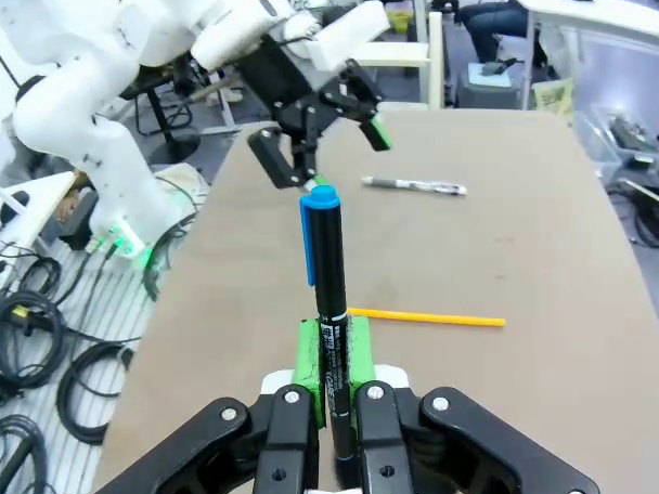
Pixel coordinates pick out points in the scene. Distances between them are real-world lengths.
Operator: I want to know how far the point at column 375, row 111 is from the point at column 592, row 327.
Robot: 320 mm.
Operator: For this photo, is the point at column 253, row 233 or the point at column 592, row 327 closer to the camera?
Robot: The point at column 592, row 327.
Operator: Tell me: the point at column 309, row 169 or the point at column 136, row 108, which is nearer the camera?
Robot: The point at column 309, row 169.
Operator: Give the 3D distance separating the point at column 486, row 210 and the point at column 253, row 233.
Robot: 302 mm.
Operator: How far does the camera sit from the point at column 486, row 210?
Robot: 472 mm.
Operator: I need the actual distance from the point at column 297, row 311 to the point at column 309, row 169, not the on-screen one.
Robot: 155 mm.
